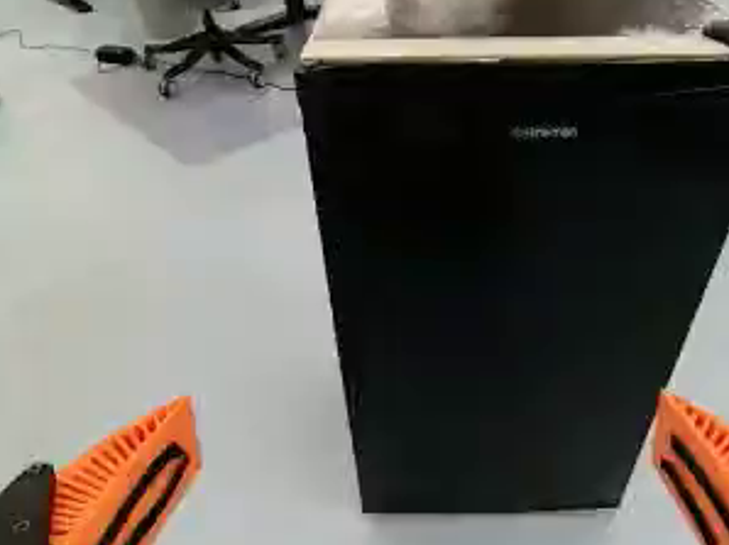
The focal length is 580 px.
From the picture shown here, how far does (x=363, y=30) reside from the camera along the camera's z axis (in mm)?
626

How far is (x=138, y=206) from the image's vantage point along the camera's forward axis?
1902 mm

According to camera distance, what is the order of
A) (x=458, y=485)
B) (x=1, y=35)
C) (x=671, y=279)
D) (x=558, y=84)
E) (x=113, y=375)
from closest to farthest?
(x=558, y=84)
(x=671, y=279)
(x=458, y=485)
(x=113, y=375)
(x=1, y=35)

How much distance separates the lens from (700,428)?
14.7 cm

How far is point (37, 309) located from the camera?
1553 millimetres

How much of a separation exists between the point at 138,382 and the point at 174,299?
274 millimetres

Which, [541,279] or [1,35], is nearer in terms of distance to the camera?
[541,279]

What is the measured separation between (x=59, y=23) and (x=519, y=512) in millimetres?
3754

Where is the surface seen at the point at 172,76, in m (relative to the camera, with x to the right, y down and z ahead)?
(-0.791, -0.815, 2.555)

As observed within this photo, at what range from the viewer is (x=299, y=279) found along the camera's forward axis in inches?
61.37

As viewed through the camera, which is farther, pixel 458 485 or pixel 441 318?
pixel 458 485

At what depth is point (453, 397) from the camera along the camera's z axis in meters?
0.822

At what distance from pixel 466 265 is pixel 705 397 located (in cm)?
80.9

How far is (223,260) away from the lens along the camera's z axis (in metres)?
1.653

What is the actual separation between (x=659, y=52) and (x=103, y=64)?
2971 millimetres

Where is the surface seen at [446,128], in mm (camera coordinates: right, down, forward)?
(82, -141, 570)

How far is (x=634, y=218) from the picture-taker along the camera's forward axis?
24.29 inches

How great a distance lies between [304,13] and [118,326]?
2.509 metres

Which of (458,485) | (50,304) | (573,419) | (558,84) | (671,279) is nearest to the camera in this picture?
(558,84)

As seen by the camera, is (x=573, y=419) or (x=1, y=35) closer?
(x=573, y=419)

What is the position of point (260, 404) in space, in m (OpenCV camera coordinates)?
(-0.212, 0.279, 1.247)

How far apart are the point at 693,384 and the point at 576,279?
28.11 inches

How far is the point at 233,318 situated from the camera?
1460 millimetres
